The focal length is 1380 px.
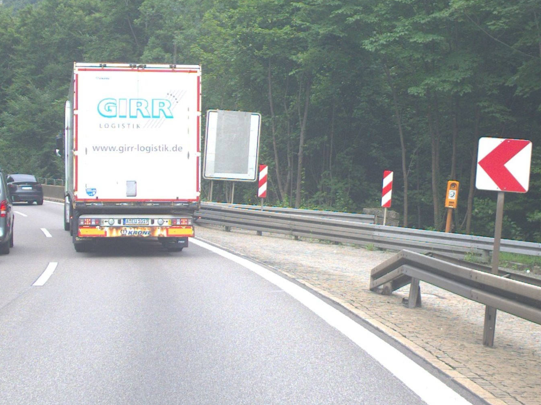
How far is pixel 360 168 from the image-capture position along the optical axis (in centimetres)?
6126

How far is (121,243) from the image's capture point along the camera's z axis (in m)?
27.1

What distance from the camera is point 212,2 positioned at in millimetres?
67203

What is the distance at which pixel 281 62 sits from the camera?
2320 inches

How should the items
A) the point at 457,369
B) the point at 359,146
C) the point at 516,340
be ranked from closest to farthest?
the point at 457,369
the point at 516,340
the point at 359,146

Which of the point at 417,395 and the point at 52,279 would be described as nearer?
the point at 417,395

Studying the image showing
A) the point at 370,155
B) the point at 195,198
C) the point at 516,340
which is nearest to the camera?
the point at 516,340

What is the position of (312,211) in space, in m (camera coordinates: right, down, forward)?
(1.45, 0.30, 47.78)

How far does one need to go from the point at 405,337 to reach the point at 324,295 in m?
5.04

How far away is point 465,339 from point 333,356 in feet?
7.27

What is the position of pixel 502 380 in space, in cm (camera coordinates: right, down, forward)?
(181, 138, 1083)

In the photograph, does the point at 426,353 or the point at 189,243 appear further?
the point at 189,243

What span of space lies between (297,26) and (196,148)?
23035mm

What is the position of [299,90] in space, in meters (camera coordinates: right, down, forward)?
(1.16, -4.44, 55.27)

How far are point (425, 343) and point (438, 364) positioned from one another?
1.60 m

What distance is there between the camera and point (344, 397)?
996 centimetres

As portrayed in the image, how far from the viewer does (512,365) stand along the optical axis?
39.2ft

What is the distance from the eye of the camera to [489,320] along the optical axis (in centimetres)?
1715

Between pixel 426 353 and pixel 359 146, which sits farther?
pixel 359 146

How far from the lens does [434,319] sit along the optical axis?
52.0 feet

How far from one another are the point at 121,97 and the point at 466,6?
19733 millimetres

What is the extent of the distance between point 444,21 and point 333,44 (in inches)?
390

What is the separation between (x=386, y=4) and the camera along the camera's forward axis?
51.9 m
